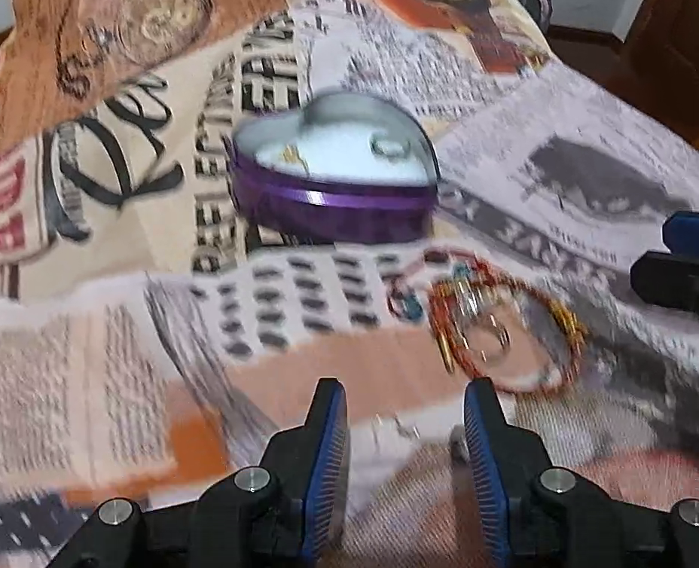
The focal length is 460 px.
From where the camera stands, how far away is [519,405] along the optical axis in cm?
14.7

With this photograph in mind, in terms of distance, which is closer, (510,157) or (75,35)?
(510,157)

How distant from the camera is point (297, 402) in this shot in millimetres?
152

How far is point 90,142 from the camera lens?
0.855 feet

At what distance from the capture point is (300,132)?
23.0 centimetres

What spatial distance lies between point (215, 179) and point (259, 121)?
0.158 ft

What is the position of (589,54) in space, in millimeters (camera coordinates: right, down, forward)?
(1083, -1073, 1745)

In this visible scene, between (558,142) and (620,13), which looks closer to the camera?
(558,142)

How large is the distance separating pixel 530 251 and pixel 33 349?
9.28 inches

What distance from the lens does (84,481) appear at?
0.463 feet

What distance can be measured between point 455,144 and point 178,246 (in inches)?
6.93

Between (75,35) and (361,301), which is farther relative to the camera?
(75,35)

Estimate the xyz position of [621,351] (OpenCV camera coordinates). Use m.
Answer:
(0.107, 0.028, 0.159)

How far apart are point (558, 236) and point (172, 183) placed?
0.211 metres

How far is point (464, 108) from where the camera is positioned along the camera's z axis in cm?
30.3

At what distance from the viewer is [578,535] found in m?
0.058

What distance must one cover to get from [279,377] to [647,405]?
13.2cm

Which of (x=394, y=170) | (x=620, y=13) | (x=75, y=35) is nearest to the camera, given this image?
(x=394, y=170)

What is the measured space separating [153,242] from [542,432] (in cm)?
19.6

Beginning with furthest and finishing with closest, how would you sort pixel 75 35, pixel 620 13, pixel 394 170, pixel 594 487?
pixel 620 13 > pixel 75 35 > pixel 394 170 > pixel 594 487

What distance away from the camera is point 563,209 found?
0.239 meters

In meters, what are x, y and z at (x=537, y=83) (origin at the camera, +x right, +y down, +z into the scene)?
(0.155, -0.171, 0.343)

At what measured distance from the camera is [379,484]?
13.4 cm
